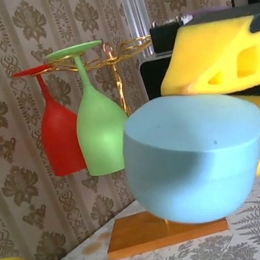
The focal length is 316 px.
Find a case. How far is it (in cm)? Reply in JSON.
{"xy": [192, 159], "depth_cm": 7.6}
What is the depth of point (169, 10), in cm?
75.5
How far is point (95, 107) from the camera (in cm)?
41.7
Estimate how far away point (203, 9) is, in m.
0.71
